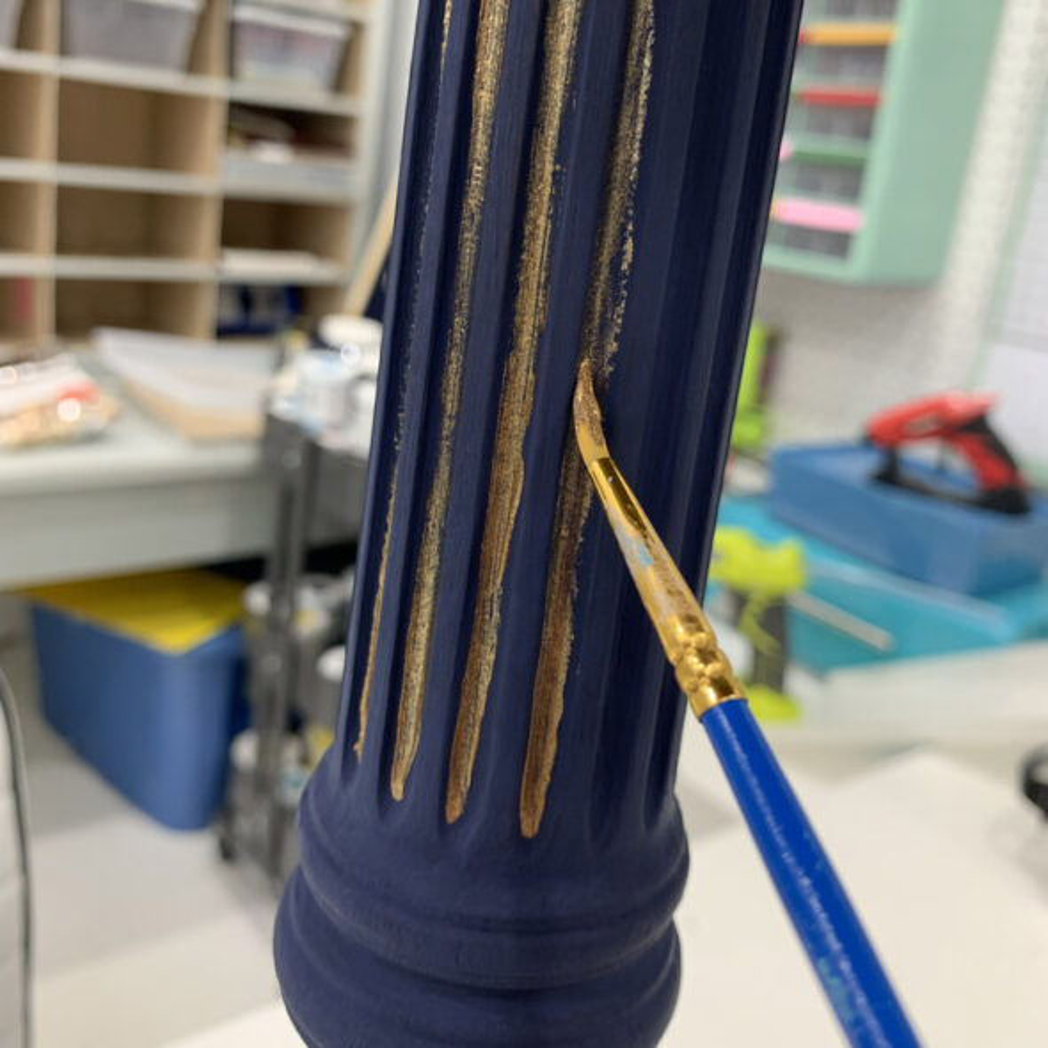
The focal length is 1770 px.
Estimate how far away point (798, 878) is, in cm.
128.9
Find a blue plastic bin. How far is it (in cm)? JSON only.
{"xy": [142, 711], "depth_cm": 308.4}
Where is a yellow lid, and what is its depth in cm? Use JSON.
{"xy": [151, 606], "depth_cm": 312.9}
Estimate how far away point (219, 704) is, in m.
3.095
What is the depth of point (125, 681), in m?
3.112
